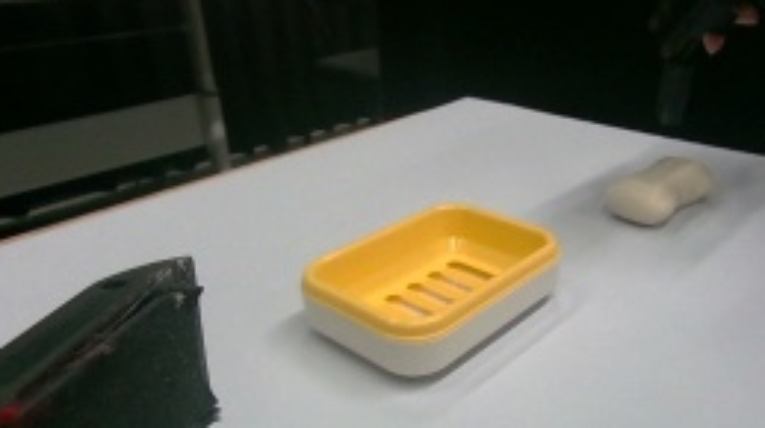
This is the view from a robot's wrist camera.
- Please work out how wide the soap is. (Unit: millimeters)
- It's about 42 mm across.
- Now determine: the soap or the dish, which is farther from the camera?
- The farther one is the soap.
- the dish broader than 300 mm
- No
